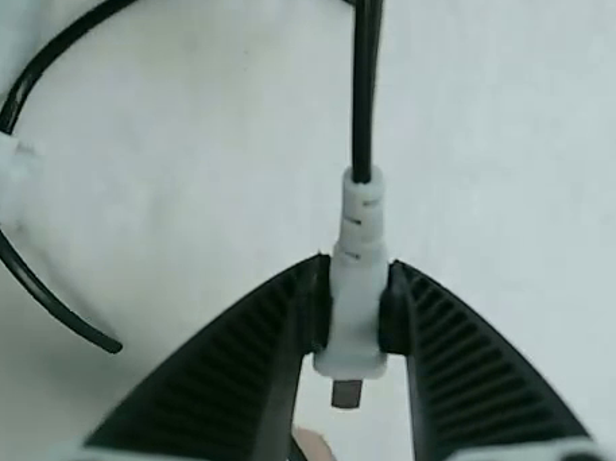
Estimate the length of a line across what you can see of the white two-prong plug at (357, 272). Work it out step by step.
Real span ≈ 1.2 cm
Opposite edges: (329, 272), (387, 274)
Apparent span = sqrt((387 - 329)^2 + (274 - 272)^2) = 58 px
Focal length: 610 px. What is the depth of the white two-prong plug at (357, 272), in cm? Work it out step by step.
Depth = focal length * real span / apparent span = 610 * 1.2 / 58 = 12.6 cm
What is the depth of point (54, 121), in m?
0.21
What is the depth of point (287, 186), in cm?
21.8
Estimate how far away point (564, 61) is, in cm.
20.2
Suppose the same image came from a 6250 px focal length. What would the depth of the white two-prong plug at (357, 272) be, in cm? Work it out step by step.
Depth = focal length * real span / apparent span = 6250 * 1.2 / 58 = 129.3 cm
